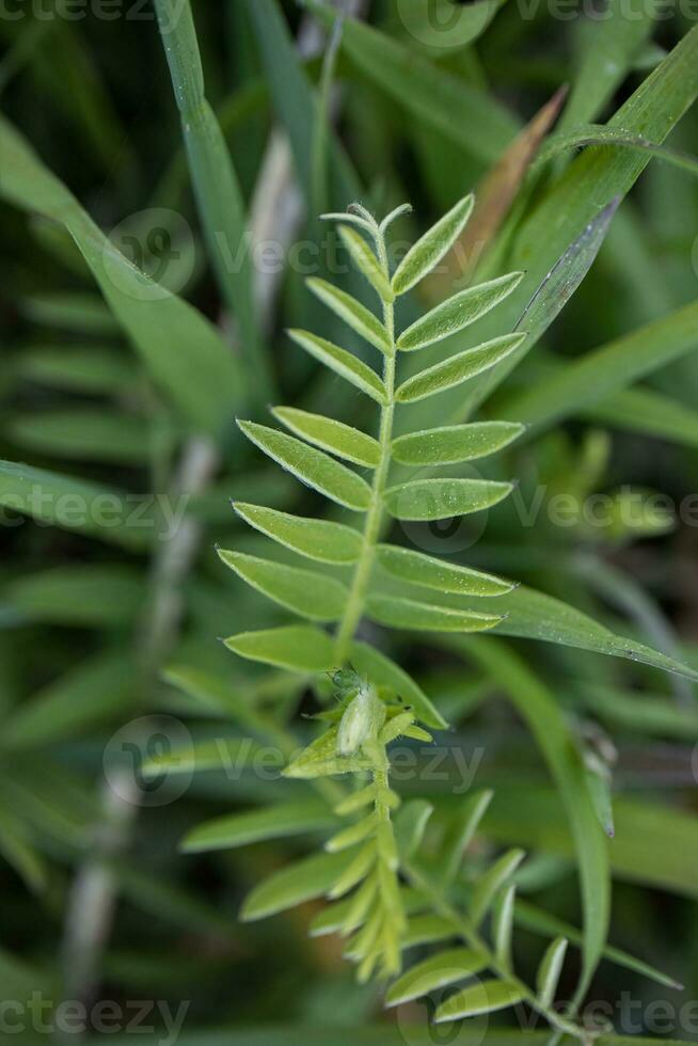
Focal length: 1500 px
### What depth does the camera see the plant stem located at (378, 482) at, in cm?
16.5 centimeters.

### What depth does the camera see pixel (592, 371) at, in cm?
20.6 centimeters.

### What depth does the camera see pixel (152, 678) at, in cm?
24.5 centimeters.

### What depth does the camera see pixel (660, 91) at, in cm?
17.3 centimeters.

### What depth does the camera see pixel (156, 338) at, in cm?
20.6 centimeters.

